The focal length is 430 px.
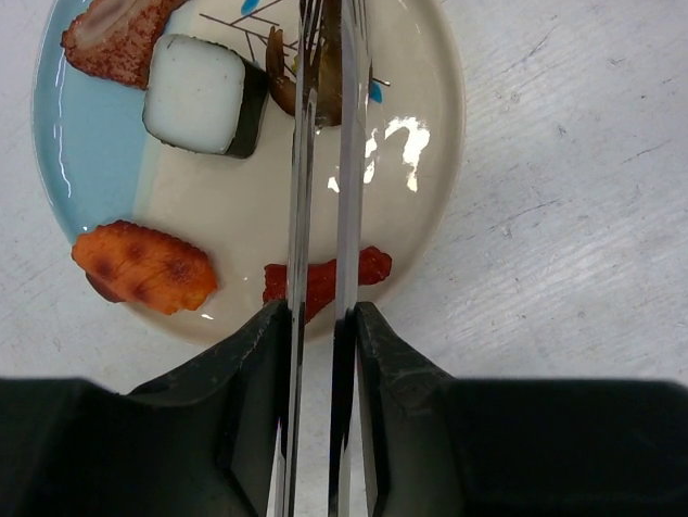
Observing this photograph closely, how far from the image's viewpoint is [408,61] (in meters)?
0.18

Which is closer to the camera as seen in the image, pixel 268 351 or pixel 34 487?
pixel 34 487

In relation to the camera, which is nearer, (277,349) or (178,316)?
(277,349)

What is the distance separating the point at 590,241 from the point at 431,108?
8.9cm

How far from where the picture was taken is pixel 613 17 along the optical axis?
16.8 cm

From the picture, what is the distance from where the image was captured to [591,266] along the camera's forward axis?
0.606 feet

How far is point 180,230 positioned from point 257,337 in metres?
0.13

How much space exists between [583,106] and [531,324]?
0.10 metres

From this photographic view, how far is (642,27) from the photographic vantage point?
16.7 cm

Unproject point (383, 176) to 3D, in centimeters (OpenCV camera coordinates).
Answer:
(1.7, -3.6, 18.8)

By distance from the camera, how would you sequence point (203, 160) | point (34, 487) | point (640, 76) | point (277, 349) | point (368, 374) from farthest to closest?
point (203, 160) > point (640, 76) > point (277, 349) > point (368, 374) > point (34, 487)

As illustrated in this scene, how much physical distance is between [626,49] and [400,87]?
0.292 feet

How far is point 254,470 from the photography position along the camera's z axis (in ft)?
0.29

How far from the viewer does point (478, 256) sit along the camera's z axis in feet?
0.64

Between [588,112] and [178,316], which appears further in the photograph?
[178,316]

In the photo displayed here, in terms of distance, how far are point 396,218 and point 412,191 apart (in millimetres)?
14

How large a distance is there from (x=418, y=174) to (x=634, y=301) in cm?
10.8

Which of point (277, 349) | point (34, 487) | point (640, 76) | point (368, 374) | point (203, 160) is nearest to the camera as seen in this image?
point (34, 487)

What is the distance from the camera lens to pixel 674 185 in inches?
6.83

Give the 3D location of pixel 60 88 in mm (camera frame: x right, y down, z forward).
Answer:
(-143, -85, 210)

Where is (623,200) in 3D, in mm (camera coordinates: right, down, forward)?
(117, -24, 178)

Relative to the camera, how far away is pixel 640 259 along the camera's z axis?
0.18 meters

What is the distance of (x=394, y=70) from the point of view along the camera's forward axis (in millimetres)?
180
